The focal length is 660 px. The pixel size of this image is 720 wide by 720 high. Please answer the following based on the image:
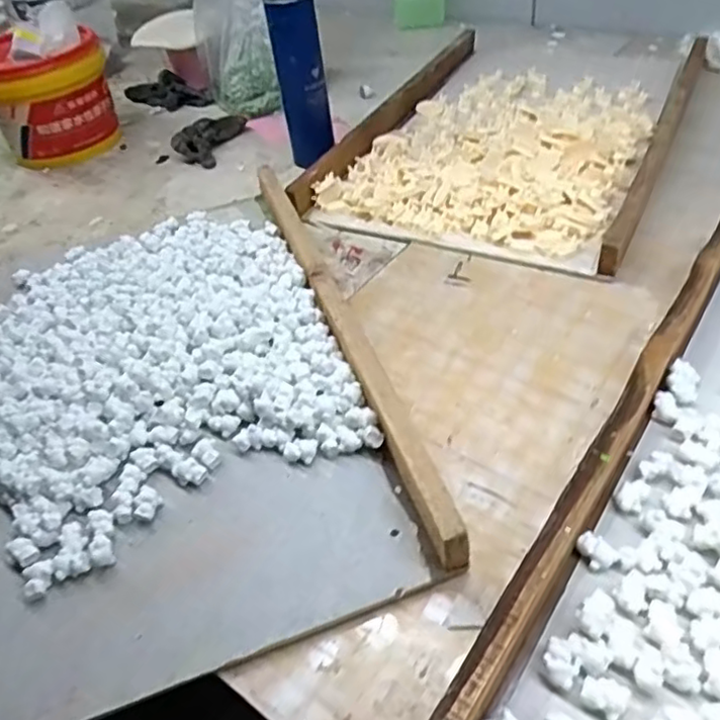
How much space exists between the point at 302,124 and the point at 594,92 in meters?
0.441

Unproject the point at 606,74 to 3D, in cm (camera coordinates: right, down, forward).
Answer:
(38.8, -45.0, 101.3)

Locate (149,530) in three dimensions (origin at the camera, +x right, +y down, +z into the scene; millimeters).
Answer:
(-159, 128, 504)

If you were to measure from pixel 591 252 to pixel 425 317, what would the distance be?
0.191m

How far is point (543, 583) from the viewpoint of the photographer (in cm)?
40.6

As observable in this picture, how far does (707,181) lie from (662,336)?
1.137 feet

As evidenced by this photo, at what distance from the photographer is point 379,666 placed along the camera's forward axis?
0.423 m

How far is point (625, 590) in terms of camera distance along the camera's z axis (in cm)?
42.4

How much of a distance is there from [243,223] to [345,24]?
89.0 cm

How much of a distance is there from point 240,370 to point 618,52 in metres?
0.919

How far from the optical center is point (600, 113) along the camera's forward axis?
0.901 meters

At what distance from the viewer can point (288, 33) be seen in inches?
32.05

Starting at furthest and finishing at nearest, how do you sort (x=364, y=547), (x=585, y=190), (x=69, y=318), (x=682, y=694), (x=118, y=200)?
1. (x=118, y=200)
2. (x=585, y=190)
3. (x=69, y=318)
4. (x=364, y=547)
5. (x=682, y=694)

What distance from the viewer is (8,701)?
42.0 centimetres

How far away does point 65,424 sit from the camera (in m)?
0.550

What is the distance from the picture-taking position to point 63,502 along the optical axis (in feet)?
1.675

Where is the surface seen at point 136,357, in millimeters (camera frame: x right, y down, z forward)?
(-205, -3, 602)

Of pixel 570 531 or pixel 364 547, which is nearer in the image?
pixel 570 531

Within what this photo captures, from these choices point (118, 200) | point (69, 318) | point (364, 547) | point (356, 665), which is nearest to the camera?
point (356, 665)

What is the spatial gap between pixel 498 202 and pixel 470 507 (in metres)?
0.396

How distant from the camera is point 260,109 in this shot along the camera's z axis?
1087 mm

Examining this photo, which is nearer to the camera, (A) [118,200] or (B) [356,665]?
(B) [356,665]
